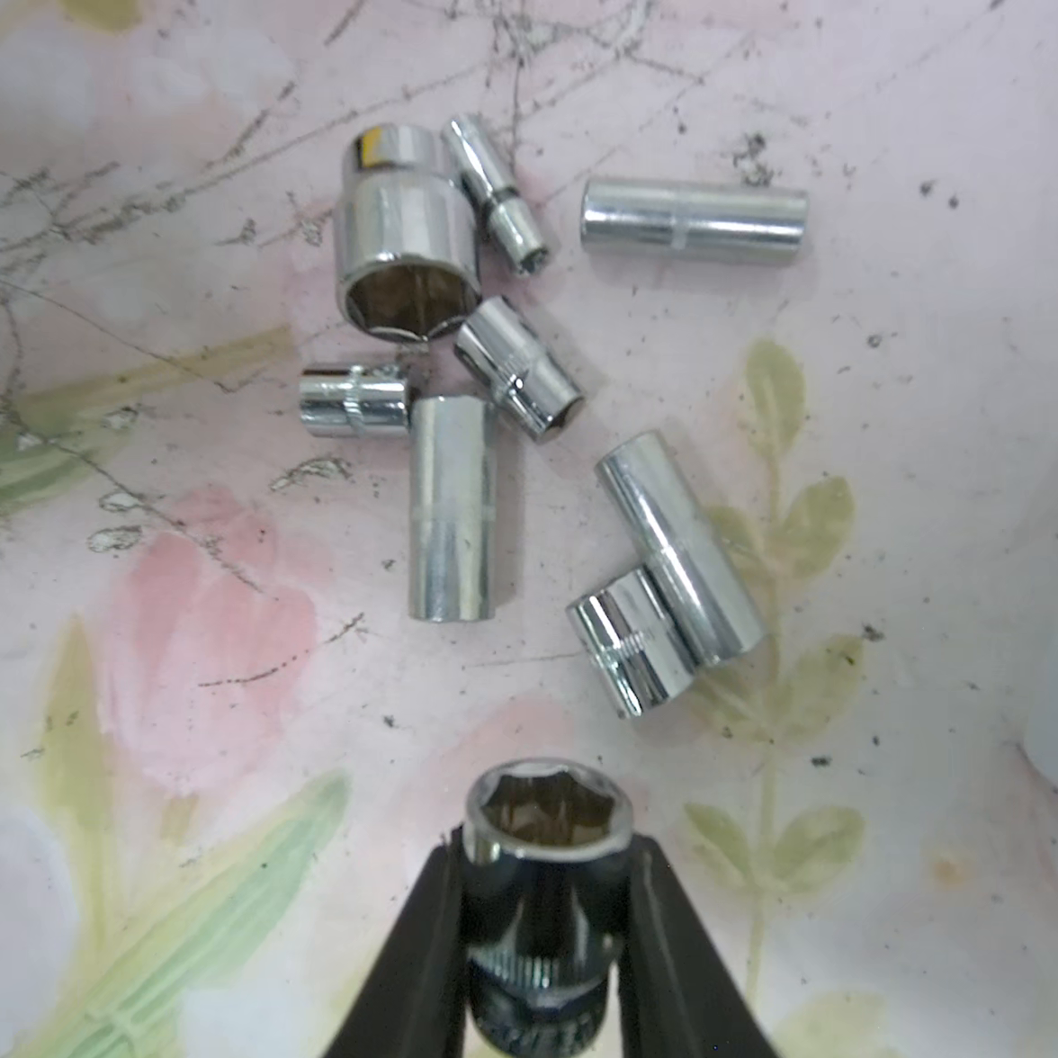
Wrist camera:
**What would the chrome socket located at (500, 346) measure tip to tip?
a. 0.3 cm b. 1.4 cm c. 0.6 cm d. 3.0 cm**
d

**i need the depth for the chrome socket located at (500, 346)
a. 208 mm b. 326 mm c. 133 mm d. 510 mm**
c

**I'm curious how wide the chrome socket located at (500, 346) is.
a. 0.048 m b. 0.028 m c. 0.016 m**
c

